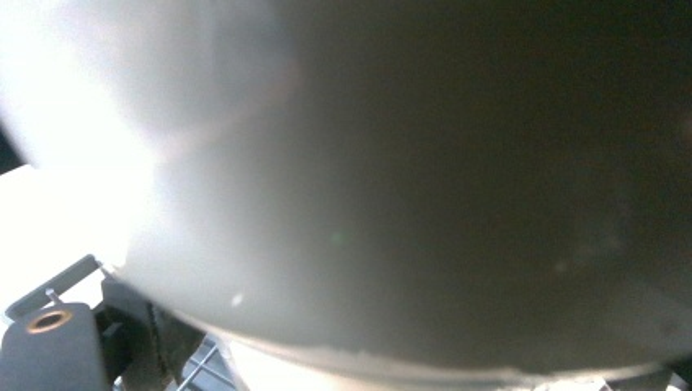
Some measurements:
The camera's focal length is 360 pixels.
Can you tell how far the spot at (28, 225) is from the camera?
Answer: 12.9 inches
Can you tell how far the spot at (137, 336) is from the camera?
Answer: 3.0 inches
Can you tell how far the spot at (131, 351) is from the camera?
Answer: 3.0 inches
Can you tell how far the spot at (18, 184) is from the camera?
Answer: 15.0 inches
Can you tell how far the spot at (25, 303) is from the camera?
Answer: 5.4 inches
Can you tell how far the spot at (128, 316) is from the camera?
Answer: 3.0 inches
